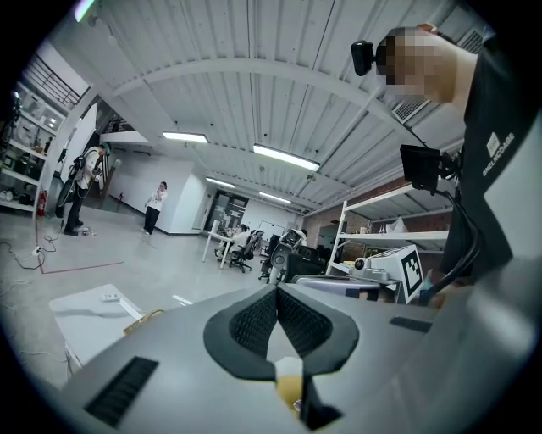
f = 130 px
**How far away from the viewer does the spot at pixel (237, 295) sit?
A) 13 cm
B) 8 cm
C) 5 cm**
B)

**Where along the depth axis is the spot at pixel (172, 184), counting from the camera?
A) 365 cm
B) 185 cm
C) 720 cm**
A)

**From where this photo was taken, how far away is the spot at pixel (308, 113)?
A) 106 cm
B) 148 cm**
B)

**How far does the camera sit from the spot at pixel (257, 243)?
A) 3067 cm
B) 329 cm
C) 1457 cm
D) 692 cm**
B)

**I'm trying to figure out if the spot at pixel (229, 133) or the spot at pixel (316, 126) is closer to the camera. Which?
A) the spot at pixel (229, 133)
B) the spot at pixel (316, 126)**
B)

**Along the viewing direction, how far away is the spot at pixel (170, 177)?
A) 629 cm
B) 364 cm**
B)

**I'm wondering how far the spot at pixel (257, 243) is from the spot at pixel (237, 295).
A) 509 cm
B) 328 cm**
B)

